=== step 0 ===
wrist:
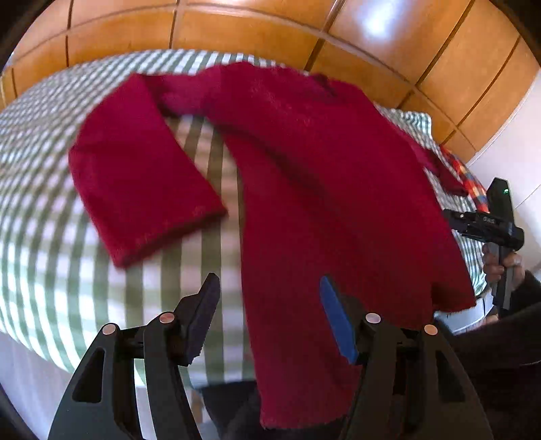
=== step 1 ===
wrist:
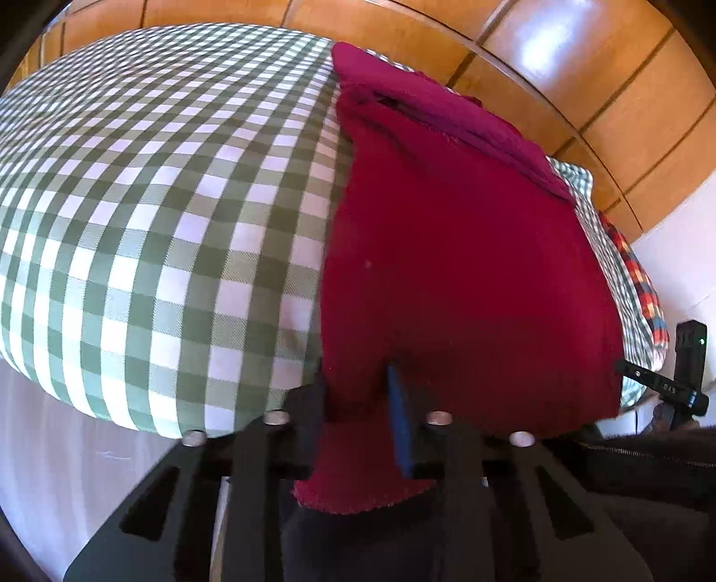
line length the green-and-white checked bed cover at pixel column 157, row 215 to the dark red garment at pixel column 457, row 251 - 18.4 centimetres.
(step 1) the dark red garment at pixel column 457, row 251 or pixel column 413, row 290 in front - Pixel column 413, row 290.
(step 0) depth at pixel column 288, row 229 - 18.5 centimetres.
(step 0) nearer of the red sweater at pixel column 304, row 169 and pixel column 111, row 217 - Pixel column 111, row 217.
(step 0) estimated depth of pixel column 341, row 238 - 19.8 centimetres.
